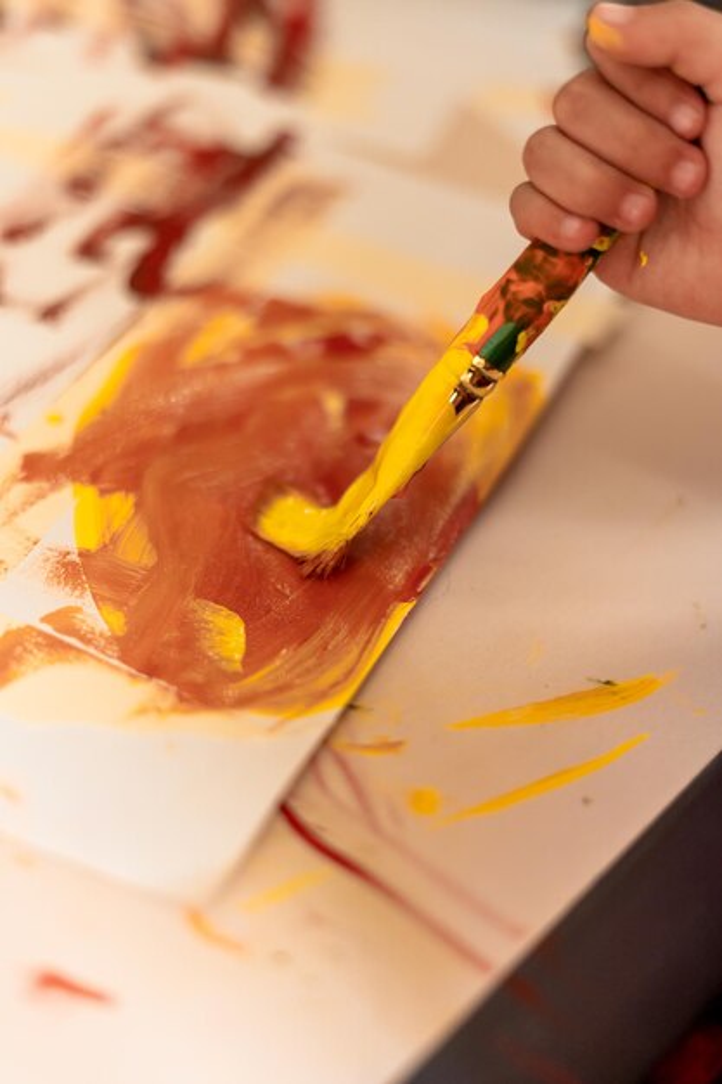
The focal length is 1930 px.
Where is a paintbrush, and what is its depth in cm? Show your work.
Pixel: (437, 404)
Edges: (295, 556), (606, 231)
Apparent size = √((606 - 295)² + (556 - 231)²) = 450 px
Real size ≈ 11.0 cm
Distance from the camera = focal length × real size / apparent size = 1930 × 11.0 / 450 = 47.2 cm
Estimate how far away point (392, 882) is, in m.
0.426
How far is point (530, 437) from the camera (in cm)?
53.9
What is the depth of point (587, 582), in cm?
49.4
